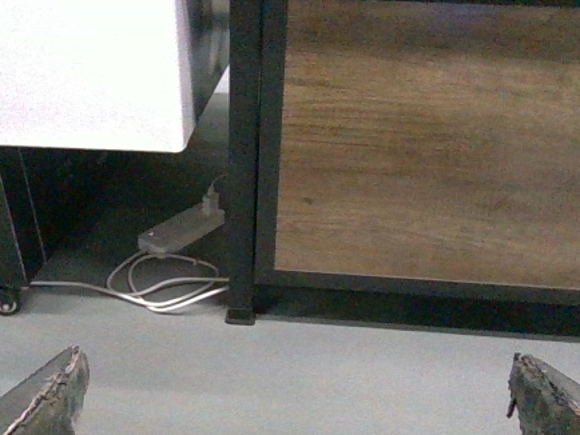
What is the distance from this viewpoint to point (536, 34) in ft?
2.259

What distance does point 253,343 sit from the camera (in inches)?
34.30

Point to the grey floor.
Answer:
(265, 384)

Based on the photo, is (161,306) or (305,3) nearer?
(305,3)

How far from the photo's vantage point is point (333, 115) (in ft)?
2.421

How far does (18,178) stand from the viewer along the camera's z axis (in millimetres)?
860

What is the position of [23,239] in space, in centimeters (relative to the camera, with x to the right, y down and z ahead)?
(-45.6, 3.7, 87.8)

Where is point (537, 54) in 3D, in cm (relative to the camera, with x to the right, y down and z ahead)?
(30.7, -20.2, 70.0)

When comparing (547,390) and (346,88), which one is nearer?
(547,390)

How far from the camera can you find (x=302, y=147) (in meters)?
0.754

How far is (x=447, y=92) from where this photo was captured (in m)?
0.724

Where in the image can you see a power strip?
(179, 234)

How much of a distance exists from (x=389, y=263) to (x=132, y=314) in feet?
1.471

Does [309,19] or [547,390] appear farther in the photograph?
[309,19]

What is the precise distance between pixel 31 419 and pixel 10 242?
0.891 meters

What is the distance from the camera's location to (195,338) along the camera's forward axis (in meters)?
0.874

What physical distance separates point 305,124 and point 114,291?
0.472m

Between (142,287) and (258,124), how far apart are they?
40.4 centimetres

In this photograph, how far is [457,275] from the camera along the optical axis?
0.854 meters
